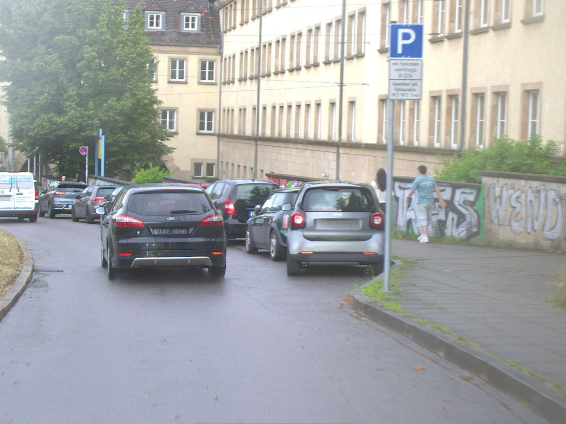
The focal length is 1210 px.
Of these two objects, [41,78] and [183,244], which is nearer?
[183,244]

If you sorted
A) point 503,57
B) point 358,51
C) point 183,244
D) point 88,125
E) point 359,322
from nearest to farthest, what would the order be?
1. point 359,322
2. point 183,244
3. point 503,57
4. point 358,51
5. point 88,125

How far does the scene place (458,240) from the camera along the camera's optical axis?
26.2 m

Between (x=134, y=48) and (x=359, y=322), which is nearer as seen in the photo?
(x=359, y=322)

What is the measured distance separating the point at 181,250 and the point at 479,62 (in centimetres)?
2388

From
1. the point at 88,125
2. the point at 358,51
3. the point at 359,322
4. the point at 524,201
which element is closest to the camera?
the point at 359,322

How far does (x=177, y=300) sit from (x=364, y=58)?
39465mm

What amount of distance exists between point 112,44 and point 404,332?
183ft

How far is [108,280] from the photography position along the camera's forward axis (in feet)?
59.0

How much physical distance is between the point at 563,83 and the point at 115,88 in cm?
3917

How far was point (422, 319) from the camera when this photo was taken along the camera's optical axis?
11.8 m

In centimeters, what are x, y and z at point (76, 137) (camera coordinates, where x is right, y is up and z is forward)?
(-1114, 401, 6526)

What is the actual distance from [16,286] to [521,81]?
22.9 meters

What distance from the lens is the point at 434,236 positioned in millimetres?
27412

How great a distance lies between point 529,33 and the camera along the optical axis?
116 feet

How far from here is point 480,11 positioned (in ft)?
129

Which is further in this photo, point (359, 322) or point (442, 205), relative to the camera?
point (442, 205)

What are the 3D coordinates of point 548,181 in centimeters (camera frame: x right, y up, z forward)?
(529, 61, 2423)

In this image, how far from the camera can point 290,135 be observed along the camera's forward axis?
69418 mm

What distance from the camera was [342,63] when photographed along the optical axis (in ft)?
190

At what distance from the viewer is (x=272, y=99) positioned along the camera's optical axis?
7616 centimetres

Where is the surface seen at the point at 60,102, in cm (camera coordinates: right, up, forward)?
(-1195, 587, 6501)

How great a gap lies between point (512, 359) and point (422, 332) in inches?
96.4
